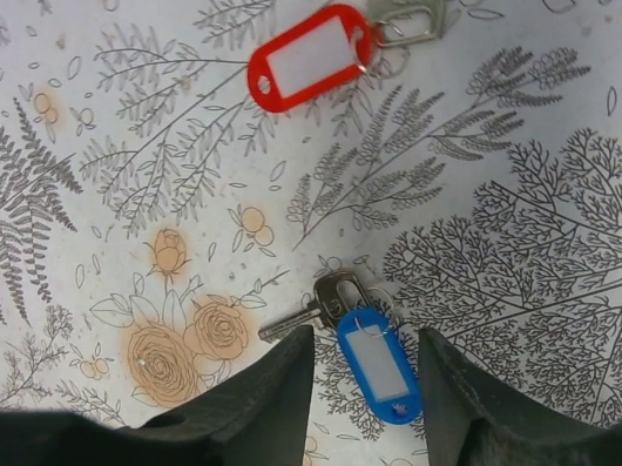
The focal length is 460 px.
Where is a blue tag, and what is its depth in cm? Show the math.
Location: (372, 351)
Edges: (353, 311), (408, 421)
Size in the image = √((408 - 353)² + (421 - 311)²) = 123 px
Physical size ≈ 4.8 cm
Depth = focal length · physical size / size in the image = 460 · 4.8 / 123 = 18.0 cm
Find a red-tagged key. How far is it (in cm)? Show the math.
Location: (310, 59)
Edges: (291, 29), (328, 89)
Size in the image = √((328 - 291)² + (89 - 29)²) = 70 px
Physical size ≈ 2.2 cm
Depth = focal length · physical size / size in the image = 460 · 2.2 / 70 = 14.5 cm
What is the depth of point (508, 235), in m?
0.149
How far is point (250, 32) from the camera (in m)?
0.158
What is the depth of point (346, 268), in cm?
17.0
